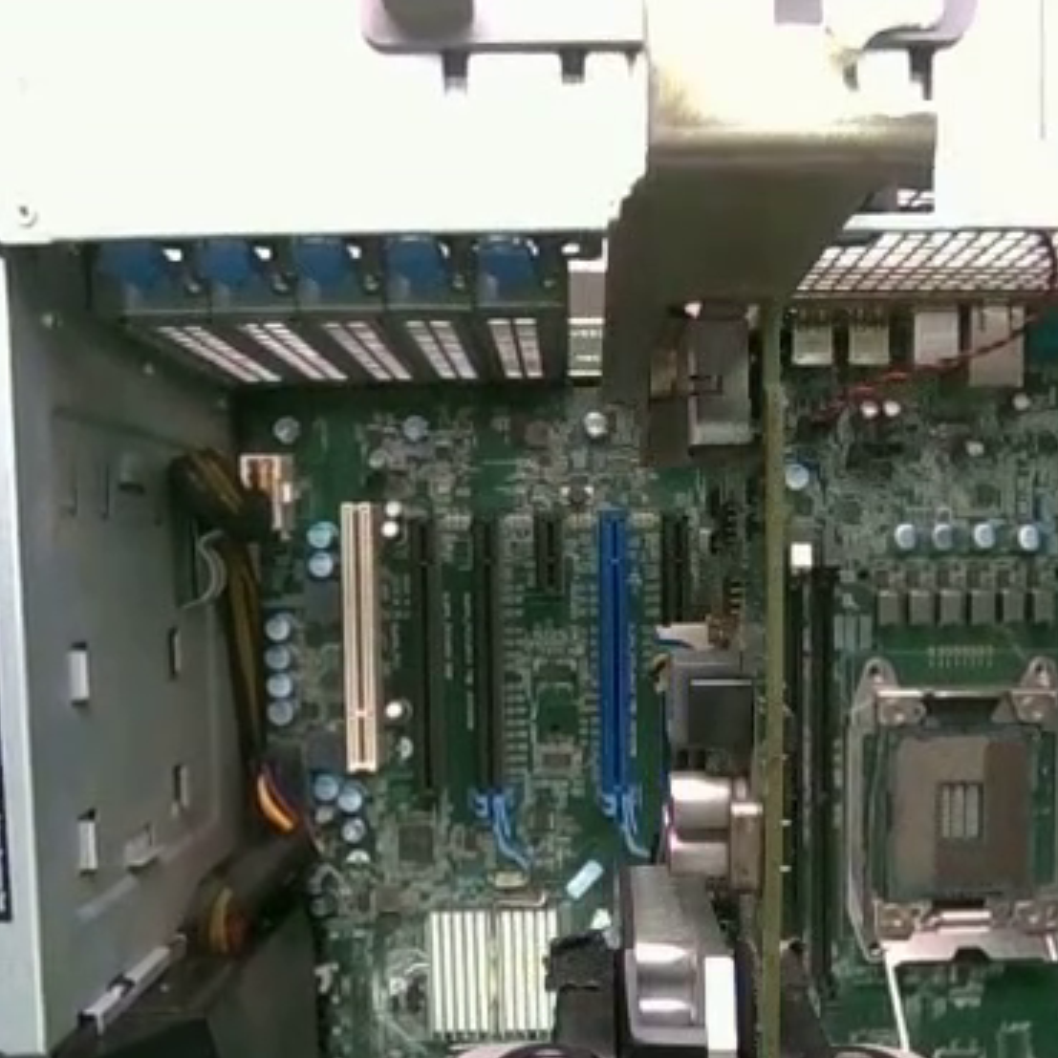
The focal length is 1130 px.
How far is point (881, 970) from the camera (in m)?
0.380
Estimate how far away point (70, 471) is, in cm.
24.9
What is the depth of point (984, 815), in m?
0.378
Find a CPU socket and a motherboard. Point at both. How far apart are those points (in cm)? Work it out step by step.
CPU socket: pixel (953, 769), depth ≈ 37.7 cm
Motherboard: pixel (508, 597), depth ≈ 37.1 cm
Gap in the image plane ≈ 15.9 cm
Depth gap = 37.7 - 37.1 = 0.6 cm
Distance = sqrt(gap in the image plane^2 + depth gap^2) = sqrt(15.9^2 + 0.6^2) = 15.9 cm
